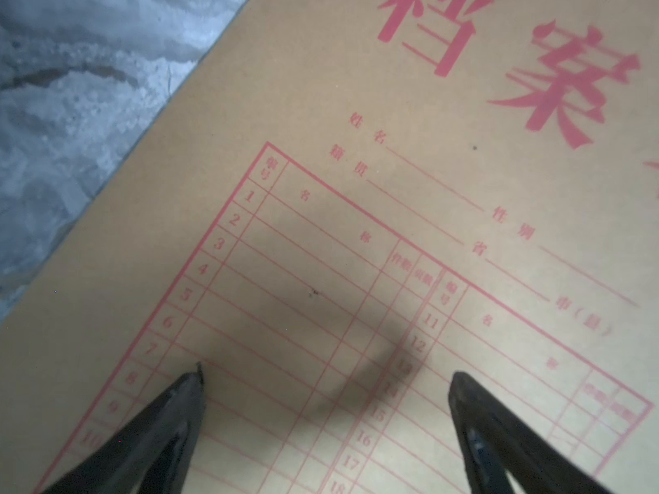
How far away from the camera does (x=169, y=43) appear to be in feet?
0.312

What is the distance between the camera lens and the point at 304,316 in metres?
0.104

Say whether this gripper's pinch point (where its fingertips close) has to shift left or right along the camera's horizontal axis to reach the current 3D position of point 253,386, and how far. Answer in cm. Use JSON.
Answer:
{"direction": "left", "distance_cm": 2.6}

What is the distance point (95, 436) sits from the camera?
0.089 metres

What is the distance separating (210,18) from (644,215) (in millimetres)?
178

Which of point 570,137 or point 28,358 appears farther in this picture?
point 570,137

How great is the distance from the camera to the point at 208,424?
98 mm

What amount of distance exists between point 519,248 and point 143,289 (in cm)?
13.6

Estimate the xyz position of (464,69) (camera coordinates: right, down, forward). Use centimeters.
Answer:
(5.2, -6.4, 10.4)

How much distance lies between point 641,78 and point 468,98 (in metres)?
0.066

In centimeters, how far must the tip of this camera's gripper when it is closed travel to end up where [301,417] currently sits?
1.8

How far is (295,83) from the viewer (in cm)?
10.2

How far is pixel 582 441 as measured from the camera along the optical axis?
108mm

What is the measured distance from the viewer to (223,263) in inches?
3.86

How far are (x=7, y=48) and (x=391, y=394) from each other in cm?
16.7

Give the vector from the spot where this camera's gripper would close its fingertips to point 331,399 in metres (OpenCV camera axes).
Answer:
(0.002, 0.008, 0.009)

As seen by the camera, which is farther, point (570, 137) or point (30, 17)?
point (570, 137)

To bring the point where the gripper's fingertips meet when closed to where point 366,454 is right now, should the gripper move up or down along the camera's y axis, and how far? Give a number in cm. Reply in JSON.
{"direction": "down", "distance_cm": 2.8}

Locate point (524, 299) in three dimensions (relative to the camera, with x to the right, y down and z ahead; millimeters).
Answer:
(74, 18, 107)

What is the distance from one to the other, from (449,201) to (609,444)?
0.103 metres

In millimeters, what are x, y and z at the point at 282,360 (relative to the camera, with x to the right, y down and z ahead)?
(-17, 39, 103)

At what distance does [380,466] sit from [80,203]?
137mm

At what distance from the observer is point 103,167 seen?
0.089 metres

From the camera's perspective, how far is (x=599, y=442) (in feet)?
0.353
